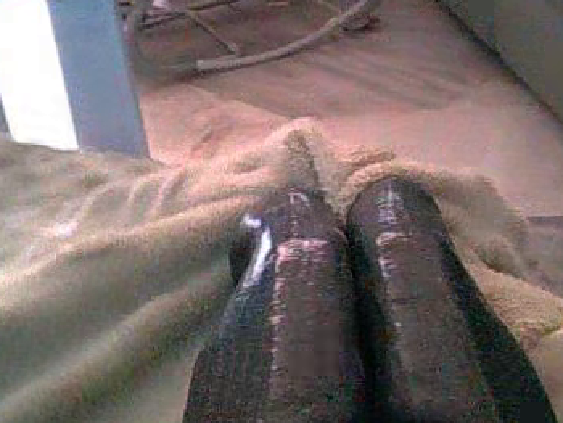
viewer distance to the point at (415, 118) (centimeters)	112.7
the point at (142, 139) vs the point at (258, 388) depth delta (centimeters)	38.1
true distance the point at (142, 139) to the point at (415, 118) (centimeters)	76.6
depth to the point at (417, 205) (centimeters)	8.7
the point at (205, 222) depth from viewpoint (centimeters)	11.0
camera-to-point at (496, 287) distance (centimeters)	10.7
